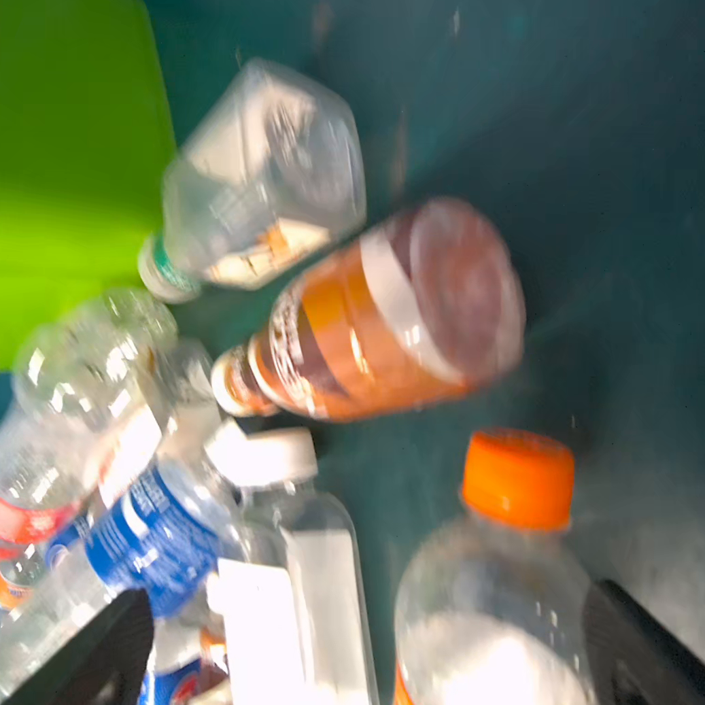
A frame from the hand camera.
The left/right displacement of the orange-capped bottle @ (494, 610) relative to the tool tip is 3.8 cm right.
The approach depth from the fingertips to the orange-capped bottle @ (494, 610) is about 1.4 cm.
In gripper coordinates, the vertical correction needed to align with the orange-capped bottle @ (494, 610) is 2.1 cm down.
